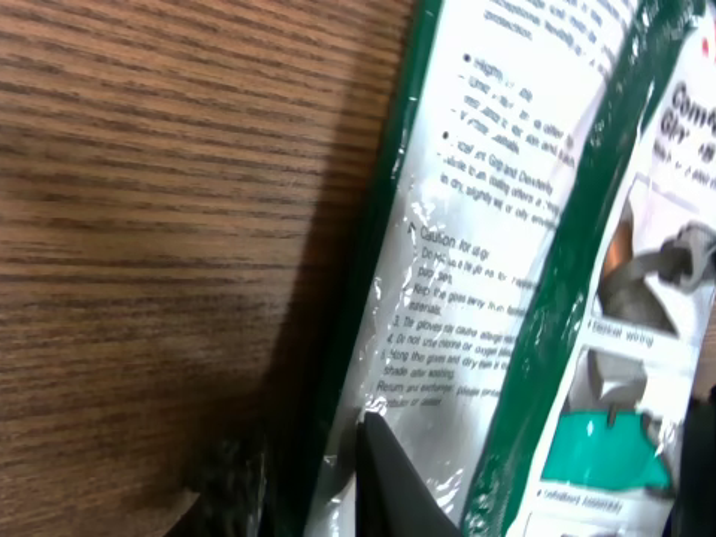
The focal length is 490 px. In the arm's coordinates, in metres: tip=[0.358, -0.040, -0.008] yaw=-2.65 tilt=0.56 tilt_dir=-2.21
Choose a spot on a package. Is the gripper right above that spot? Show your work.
Package: at (578, 475)
Where the gripper would land: (314, 441)
Error right in the picture ~ 0.081 m
Error up in the picture ~ -0.032 m
Picture right, in the arm's axes = (cos(yaw), sin(yaw)) = (cos(-2.65), sin(-2.65)) = (-0.882, -0.472)
Picture up, in the arm's axes = (-sin(yaw), cos(yaw)) = (0.472, -0.882)
Move = error right * picture right + error up * picture up = 0.081 * (-0.882, -0.472) + (-0.032) * (0.472, -0.882) = (-0.087, -0.010) m
New position = tip + move = (0.358, -0.040) + (-0.087, -0.010) = (0.271, -0.050) m
Distance to move = sqrt((-0.087)**2 + (-0.010)**2) = 0.088 m
Lined up (within 0.02 m)? 0.088 >= 0.02, so no
